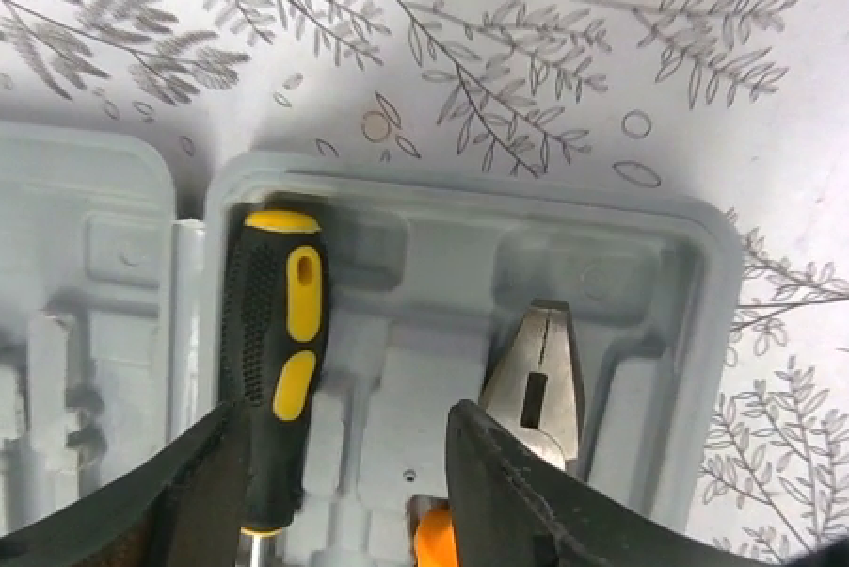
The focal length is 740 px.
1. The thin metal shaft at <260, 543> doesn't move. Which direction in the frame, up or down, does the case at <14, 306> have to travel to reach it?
Down
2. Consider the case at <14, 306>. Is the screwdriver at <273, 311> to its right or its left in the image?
Right
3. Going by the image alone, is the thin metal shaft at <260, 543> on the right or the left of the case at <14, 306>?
Right
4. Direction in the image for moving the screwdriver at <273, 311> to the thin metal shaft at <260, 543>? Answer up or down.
Down
